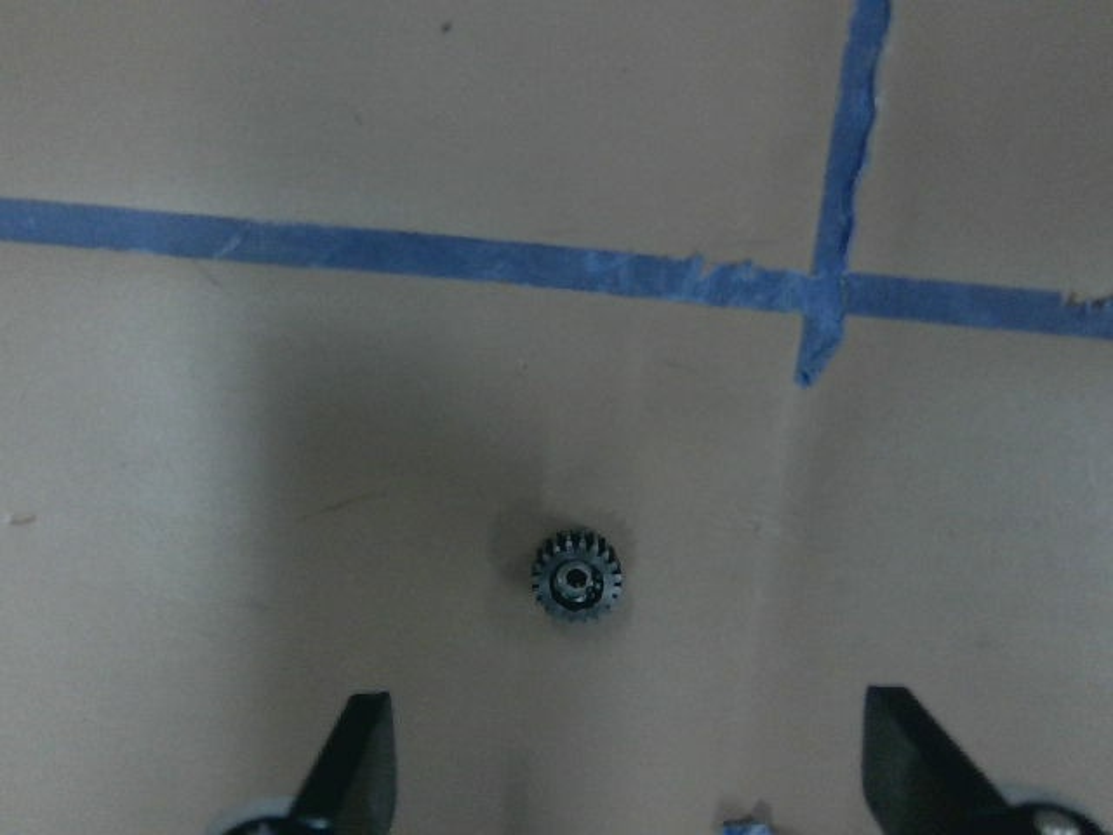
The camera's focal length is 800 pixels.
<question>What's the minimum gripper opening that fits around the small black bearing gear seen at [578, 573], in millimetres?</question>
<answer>I'd say 21 millimetres.</answer>
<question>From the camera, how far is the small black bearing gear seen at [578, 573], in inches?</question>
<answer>Maybe 7.7 inches.</answer>
